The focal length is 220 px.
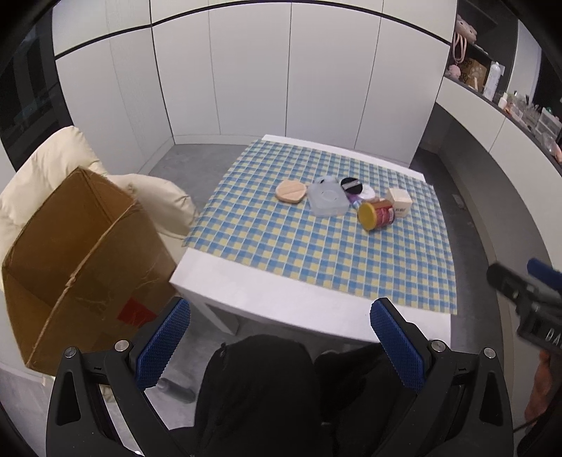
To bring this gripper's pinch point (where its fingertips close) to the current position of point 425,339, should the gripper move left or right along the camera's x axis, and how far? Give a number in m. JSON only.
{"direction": "right", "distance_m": 0.059}

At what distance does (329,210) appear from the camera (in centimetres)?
43.0

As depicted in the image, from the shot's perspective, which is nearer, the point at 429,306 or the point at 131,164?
the point at 429,306

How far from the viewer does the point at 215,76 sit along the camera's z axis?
101.8 centimetres

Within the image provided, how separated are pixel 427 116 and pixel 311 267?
132.0cm

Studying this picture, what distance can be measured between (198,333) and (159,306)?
0.426 m

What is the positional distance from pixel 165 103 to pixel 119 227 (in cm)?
149.9

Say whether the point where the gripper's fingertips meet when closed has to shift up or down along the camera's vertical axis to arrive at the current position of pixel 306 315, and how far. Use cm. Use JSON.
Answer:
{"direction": "down", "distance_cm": 8.9}

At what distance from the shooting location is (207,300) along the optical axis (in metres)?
0.349

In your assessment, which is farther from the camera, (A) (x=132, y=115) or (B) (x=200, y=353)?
(A) (x=132, y=115)

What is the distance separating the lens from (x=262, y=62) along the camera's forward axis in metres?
0.931

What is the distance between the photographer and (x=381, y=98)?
0.968 meters

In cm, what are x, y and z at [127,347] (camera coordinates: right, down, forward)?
(-5.9, 4.3, 6.0)

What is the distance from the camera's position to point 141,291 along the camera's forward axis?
0.935 ft

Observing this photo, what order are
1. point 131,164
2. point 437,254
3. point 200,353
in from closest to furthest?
point 437,254 < point 200,353 < point 131,164

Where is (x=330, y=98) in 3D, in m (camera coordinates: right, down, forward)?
(0.298, -0.817, 1.055)

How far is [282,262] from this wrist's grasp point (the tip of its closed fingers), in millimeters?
249

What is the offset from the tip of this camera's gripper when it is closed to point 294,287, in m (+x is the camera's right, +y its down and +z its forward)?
(0.025, 0.048, 0.222)

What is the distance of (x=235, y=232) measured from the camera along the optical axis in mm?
415

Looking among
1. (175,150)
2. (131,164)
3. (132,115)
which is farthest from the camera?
(175,150)

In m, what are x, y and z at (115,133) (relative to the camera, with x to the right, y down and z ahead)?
(-0.932, -0.590, 0.849)

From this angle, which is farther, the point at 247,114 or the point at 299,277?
the point at 247,114

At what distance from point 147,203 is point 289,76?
1077mm

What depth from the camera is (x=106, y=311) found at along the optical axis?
21.6cm

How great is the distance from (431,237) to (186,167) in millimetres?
1374

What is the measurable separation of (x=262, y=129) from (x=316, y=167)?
0.954m

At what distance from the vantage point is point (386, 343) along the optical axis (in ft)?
0.276
